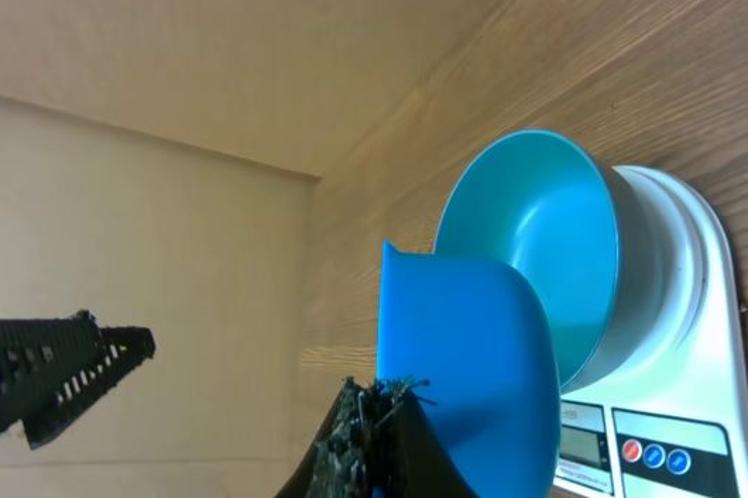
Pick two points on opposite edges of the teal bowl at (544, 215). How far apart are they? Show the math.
Physical span ≈ 15.4 cm
Opposite edges: (476, 158), (641, 337)
Span in pixels = sqrt((641 - 476)^2 + (337 - 158)^2) = 243 px
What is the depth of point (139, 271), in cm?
84.7
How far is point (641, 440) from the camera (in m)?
0.271
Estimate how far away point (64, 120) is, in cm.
79.8
